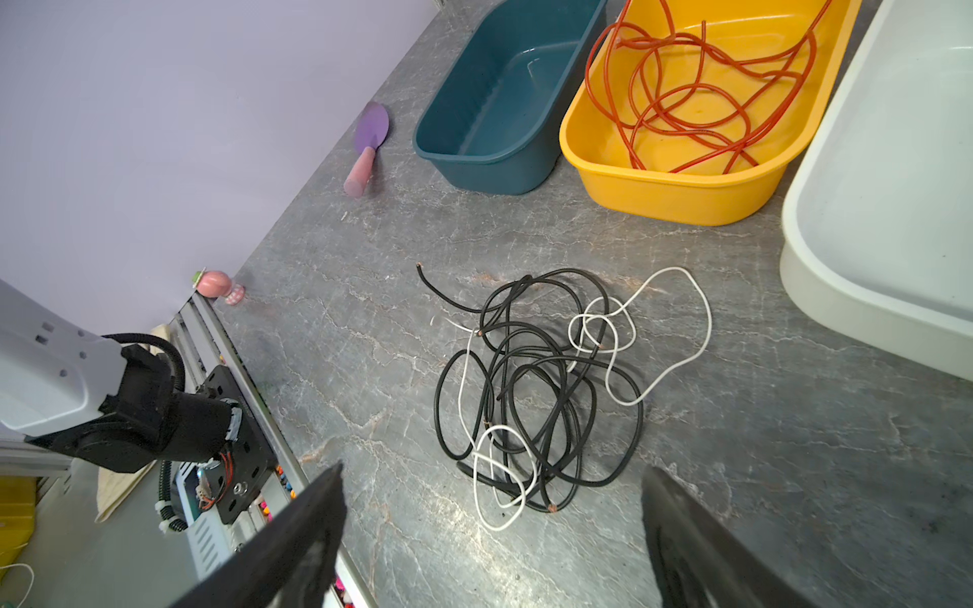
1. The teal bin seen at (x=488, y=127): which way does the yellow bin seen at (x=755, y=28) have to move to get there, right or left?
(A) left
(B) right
A
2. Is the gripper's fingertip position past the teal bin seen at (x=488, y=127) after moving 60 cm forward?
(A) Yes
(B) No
A
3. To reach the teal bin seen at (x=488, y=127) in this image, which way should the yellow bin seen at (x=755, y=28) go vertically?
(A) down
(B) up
A
